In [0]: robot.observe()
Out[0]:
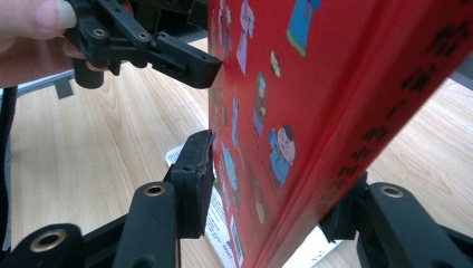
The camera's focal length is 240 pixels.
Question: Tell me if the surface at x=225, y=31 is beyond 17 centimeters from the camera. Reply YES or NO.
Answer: NO

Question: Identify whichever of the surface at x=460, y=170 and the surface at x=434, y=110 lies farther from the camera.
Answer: the surface at x=434, y=110

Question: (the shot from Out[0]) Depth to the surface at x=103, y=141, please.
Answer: roughly 30.5 centimeters

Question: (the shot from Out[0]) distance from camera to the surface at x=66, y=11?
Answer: roughly 13.1 centimeters

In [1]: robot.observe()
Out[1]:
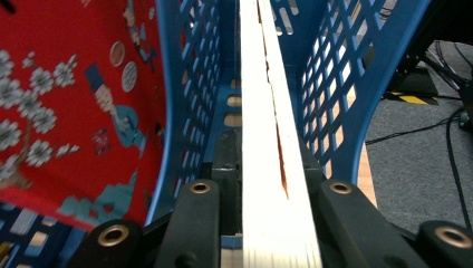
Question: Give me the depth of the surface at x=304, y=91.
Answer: roughly 21.3 centimeters

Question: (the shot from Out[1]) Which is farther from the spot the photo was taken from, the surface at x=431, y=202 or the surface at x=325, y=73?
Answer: the surface at x=431, y=202

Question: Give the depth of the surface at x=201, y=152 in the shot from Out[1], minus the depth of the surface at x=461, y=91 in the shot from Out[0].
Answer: -17.8 centimeters

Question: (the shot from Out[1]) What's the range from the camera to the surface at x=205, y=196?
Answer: roughly 6.9 centimeters

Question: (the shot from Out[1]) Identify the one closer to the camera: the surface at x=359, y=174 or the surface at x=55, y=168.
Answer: the surface at x=55, y=168

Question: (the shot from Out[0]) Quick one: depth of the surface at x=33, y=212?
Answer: roughly 24.8 centimeters

